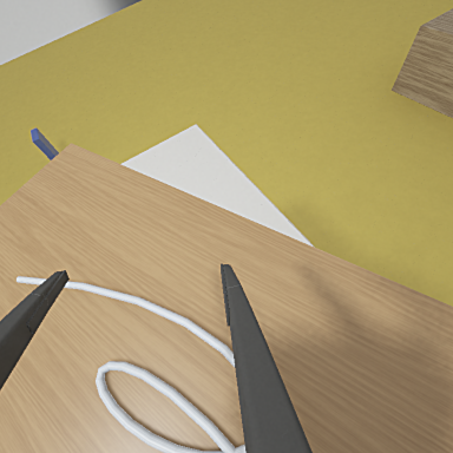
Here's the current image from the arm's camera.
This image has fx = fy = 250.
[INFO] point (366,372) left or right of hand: right
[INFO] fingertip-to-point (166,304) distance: 12.6 centimeters
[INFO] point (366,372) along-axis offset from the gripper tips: 1.1 centimeters
